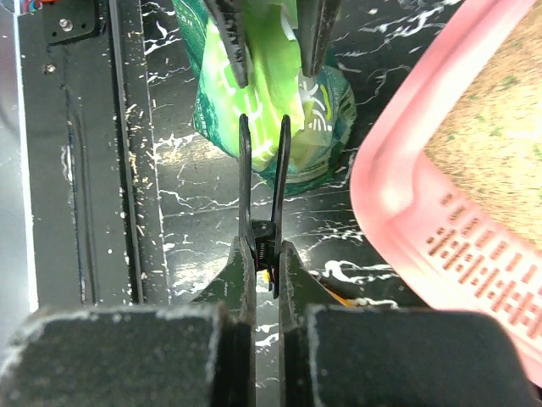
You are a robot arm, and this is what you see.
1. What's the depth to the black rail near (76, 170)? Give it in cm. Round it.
38 centimetres.
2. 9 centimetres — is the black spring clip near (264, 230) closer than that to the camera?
No.
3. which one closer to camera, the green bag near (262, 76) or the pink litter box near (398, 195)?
The green bag.
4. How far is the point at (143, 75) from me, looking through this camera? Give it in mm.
384 millimetres.
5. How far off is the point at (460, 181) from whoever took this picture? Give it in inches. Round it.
12 inches.
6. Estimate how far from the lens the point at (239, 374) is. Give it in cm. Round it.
6 centimetres.
